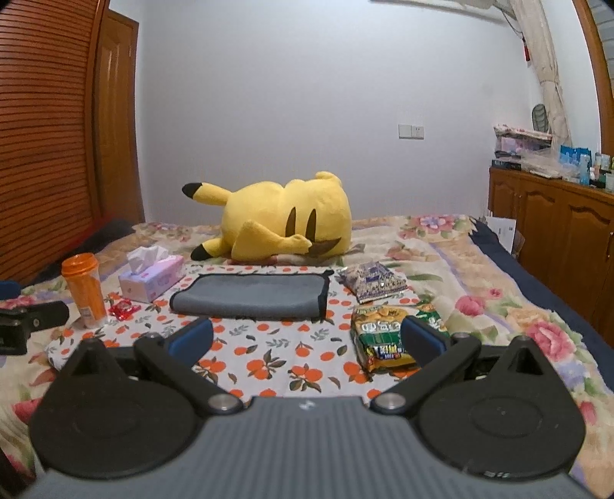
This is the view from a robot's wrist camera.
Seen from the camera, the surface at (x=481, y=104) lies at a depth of 58 inches.
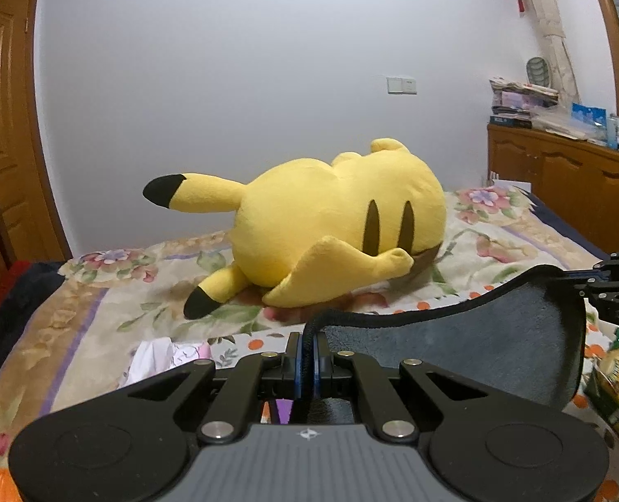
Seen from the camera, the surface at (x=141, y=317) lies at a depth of 19 inches.
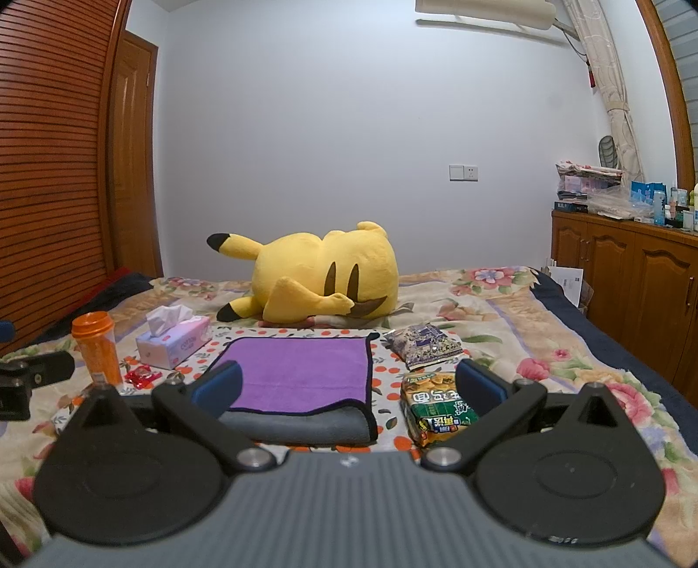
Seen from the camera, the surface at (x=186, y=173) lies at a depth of 71 inches.
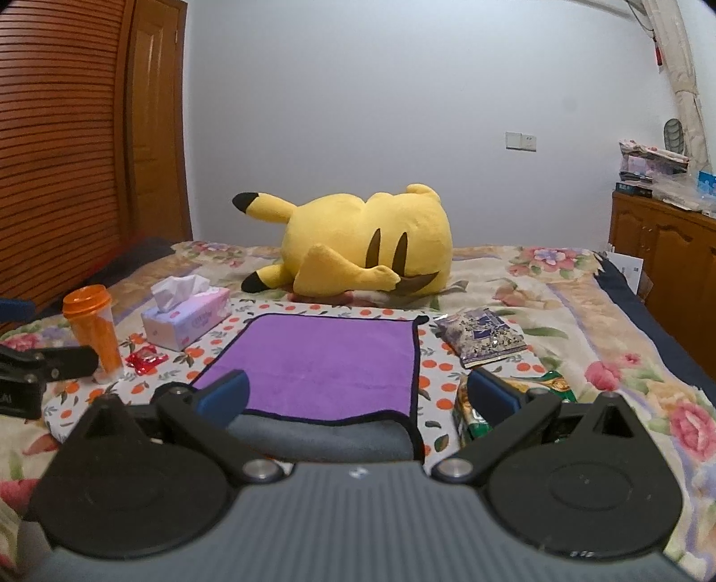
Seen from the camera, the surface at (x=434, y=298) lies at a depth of 28 inches.
